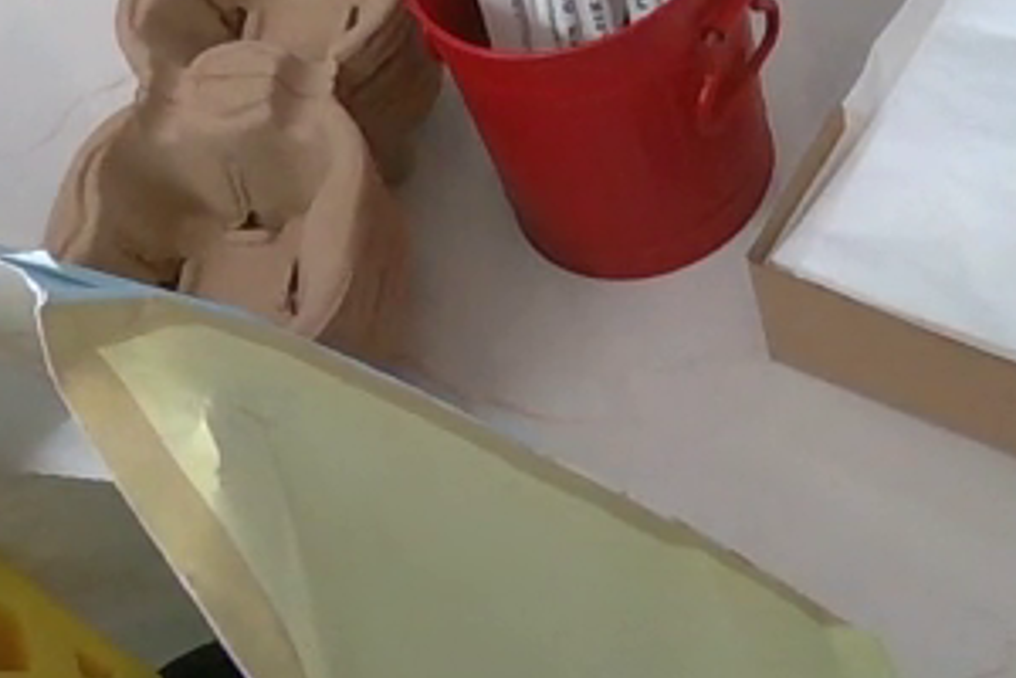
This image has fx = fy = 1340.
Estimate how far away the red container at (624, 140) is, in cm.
39.1
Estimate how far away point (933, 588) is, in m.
0.36
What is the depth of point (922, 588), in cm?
36.5
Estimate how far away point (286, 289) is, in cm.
43.2
